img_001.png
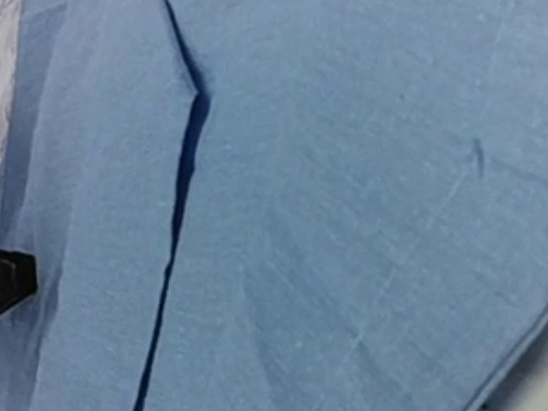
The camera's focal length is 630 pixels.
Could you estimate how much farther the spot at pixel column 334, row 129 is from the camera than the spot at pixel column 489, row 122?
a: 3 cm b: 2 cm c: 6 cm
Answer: a
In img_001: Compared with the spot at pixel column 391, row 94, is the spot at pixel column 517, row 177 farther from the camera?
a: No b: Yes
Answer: a
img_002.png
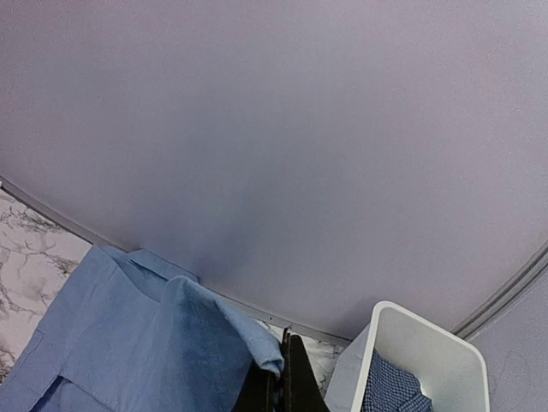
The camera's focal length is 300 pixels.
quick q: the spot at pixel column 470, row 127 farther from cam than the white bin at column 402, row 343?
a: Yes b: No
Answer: b
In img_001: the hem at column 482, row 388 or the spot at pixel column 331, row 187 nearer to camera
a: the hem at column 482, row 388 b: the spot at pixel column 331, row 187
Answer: a
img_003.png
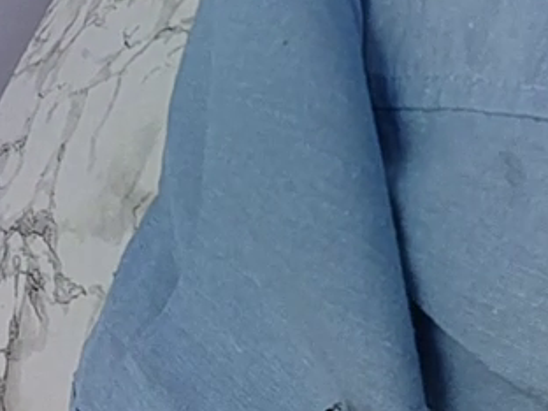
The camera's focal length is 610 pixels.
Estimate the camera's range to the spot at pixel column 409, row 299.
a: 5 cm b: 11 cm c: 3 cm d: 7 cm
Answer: b
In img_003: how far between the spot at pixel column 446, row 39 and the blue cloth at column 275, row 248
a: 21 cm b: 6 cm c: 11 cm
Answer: b
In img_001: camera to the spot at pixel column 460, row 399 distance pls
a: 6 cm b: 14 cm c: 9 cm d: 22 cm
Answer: c
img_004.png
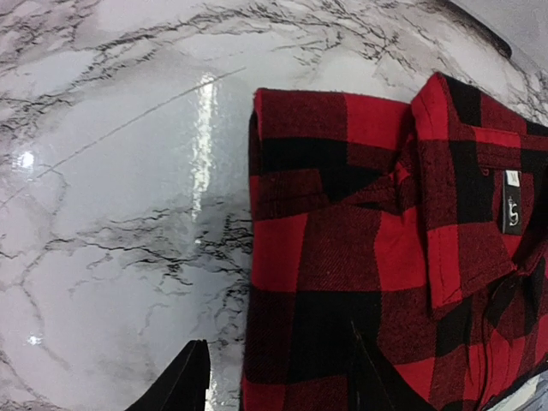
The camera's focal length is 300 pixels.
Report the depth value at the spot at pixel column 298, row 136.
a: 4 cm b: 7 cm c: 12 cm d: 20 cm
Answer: c
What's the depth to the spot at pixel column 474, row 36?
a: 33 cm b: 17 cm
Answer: b
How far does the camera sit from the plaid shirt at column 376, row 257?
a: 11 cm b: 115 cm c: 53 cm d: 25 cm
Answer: a
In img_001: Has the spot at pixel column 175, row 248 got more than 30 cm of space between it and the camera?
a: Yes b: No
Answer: b
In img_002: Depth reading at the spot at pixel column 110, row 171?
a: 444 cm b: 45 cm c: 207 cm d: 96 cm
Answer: b
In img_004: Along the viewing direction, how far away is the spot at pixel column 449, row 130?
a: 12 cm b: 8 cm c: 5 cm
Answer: a
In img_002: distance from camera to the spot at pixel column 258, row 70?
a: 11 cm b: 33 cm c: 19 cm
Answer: b
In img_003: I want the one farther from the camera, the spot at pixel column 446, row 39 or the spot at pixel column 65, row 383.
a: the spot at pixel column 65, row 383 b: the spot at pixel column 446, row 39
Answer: a
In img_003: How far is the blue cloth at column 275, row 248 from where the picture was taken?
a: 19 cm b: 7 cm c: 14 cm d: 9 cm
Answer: c
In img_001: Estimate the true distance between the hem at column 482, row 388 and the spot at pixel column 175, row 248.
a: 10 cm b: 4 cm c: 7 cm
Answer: a
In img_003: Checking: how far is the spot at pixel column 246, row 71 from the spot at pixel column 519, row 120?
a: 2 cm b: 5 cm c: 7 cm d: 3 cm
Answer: c
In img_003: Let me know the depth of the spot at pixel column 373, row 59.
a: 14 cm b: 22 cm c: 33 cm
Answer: a
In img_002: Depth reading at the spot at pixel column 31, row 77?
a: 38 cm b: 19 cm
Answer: a
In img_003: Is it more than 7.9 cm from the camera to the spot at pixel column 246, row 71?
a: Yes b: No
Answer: a
